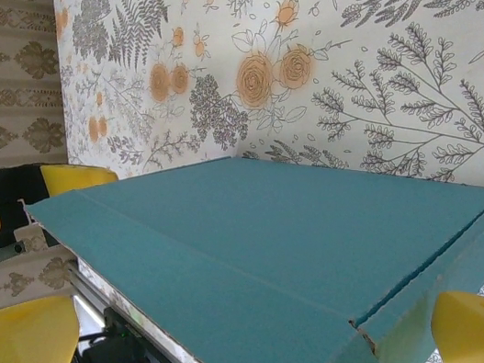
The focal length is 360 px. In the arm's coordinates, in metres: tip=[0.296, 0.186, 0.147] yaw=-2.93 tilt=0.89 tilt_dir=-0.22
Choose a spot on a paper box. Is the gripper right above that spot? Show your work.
Paper box: at (275, 239)
Where the gripper would land: (255, 311)
Error right in the image ≈ -0.022 m, ignoring height (the point only appears right of the landing spot because of the viewpoint)
Error up in the image ≈ 0.009 m
Image right, in the arm's axes = (cos(yaw), sin(yaw)) = (cos(-2.93), sin(-2.93)) = (-0.978, -0.210)
Image up, in the arm's axes = (-sin(yaw), cos(yaw)) = (0.210, -0.978)
Move = error right × image right + error up × image up = -0.022 × (-0.978, -0.210) + 0.009 × (0.210, -0.978) = (0.023, -0.004) m
Target = tip + move = (0.296, 0.186) + (0.023, -0.004) = (0.319, 0.182) m
Distance to move = √(0.023² + (-0.004)²) = 0.023 m
Lined up (within 0.02 m)? 0.023 ≥ 0.02, so no
